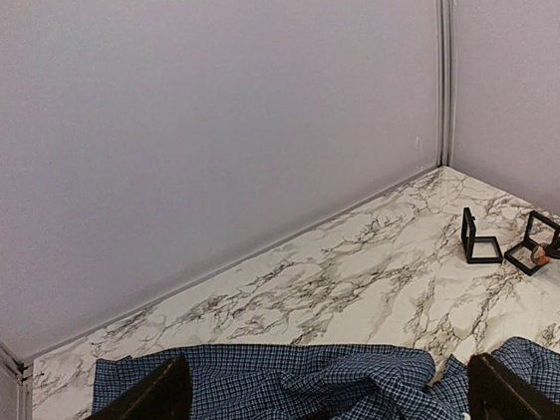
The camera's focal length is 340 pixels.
In the pointing direction, the distance still to close between the jaws and the blue checked garment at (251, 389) is 0.187 m.
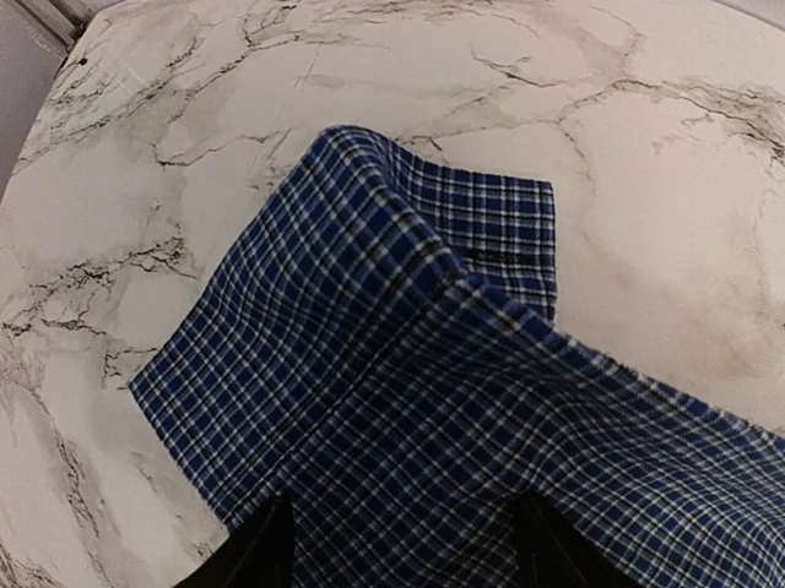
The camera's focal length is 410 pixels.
In the pointing direction, the distance still to close between the jaws and the garment at (369, 366) is 0.014 m.
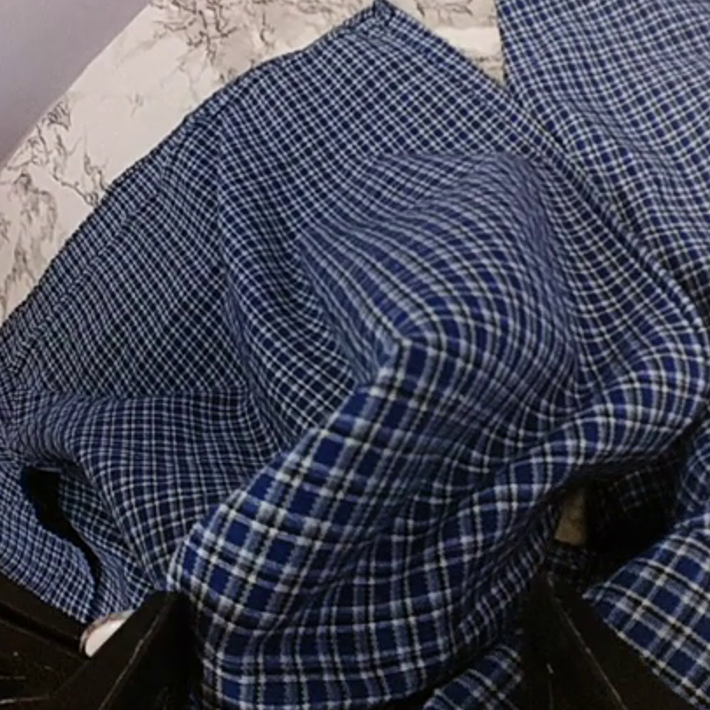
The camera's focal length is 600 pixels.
In the pointing direction, the distance still to close between the jaws and the blue checked garment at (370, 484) is 0.009 m.
